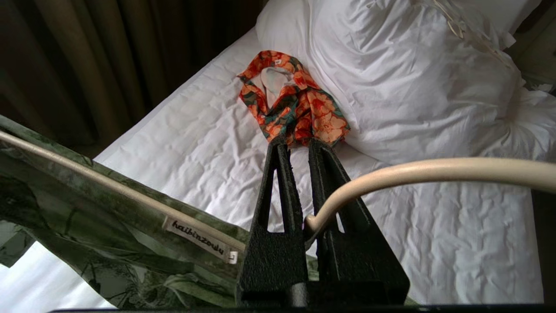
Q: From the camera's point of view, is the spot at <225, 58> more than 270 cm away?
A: No
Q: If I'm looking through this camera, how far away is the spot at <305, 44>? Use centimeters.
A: That's 93.7 cm.
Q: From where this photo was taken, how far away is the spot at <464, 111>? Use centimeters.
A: I'd estimate 74.0 cm.
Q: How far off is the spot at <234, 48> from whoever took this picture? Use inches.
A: About 44.8 in.
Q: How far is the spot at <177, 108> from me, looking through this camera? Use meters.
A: I'd say 0.883 m.
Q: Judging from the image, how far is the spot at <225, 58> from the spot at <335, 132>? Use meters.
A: ~0.562 m
